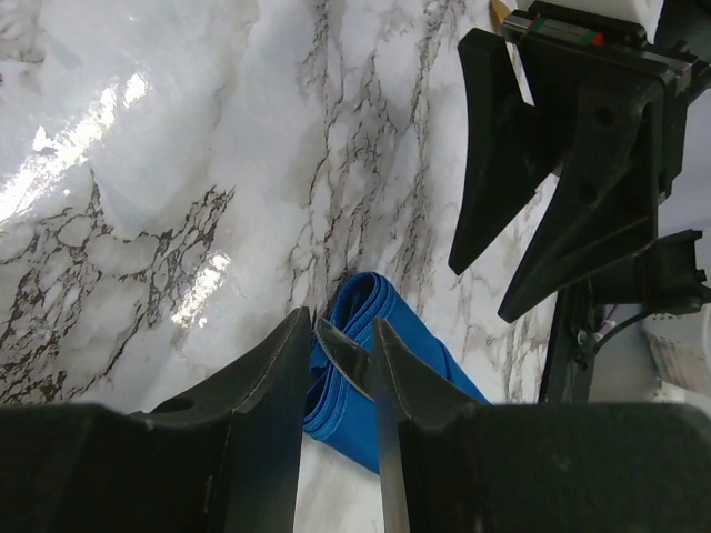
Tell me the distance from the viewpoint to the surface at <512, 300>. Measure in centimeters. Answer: 21.2 cm.
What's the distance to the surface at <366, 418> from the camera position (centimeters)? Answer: 23.2 cm.
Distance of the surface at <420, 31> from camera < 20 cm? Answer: No.
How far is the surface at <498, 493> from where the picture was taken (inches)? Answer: 1.2 in.
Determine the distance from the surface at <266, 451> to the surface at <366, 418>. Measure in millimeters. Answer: 160 mm.
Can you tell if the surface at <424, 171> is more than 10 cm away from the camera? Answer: Yes.
